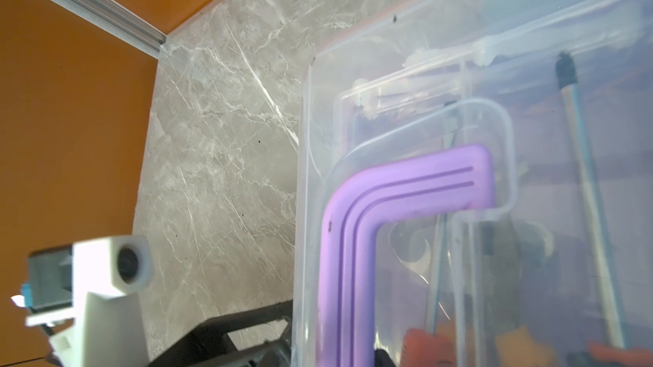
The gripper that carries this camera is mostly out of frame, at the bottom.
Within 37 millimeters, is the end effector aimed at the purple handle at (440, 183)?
No.

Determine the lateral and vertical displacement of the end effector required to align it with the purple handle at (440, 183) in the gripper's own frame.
37 millimeters to the right, then 58 millimeters up.

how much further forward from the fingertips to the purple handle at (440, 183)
16 millimeters.

